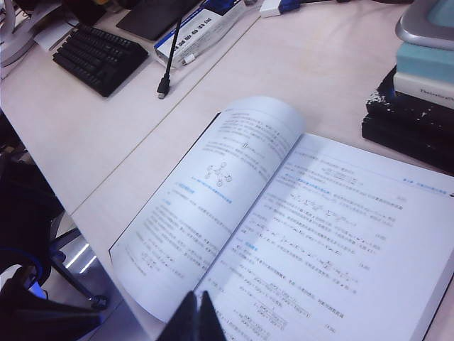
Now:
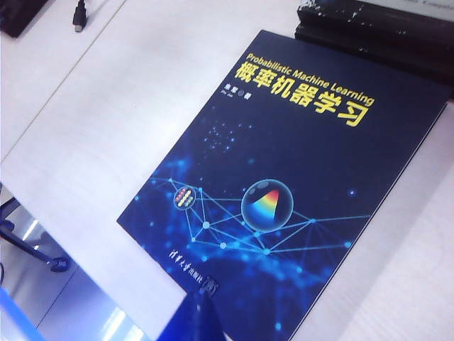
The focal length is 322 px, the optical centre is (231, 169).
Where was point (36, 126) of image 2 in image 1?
[115, 177]
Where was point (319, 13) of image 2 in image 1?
[388, 109]
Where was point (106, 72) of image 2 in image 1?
[182, 137]
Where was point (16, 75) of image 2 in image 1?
[103, 130]
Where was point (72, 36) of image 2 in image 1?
[155, 102]
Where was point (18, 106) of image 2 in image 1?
[101, 157]
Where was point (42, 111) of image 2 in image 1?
[121, 164]
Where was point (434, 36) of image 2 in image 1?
out of view
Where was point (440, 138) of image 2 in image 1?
out of view
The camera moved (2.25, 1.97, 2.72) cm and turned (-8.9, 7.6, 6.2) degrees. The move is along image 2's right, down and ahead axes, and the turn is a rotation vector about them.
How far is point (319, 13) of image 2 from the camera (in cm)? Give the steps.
In image 1: (388, 109)
Lens distortion: small
Without the rotation = (388, 109) rotated by (8.9, -7.6, -6.2) degrees = (334, 45)
Disparity in y = 45 − 13 = 32 px
Pixels from centre = 45 − 169 = -124 px
Depth = (focal length × move down − pixels from centre × move ahead) ÷ disparity = (322 × 1.97 − (-124) × 2.72) ÷ 32 = (634.34 − (-337.28)) ÷ 32 = 971.62 ÷ 32 = 30.4 cm
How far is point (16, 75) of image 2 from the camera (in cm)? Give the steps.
In image 1: (103, 130)
Lens distortion: small
Without the rotation = (103, 130) rotated by (8.9, -7.6, -6.2) degrees = (39, 92)
Disparity in x = 39 − 16 = 23 px
Pixels from centre = 39 − 231 = -192 px
Depth = (focal length × move right − pixels from centre × move ahead) ÷ disparity = (322 × 2.25 − (-192) × 2.72) ÷ 23 = (724.5 − (-522.24)) ÷ 23 = 1246.74 ÷ 23 = 54.2 cm
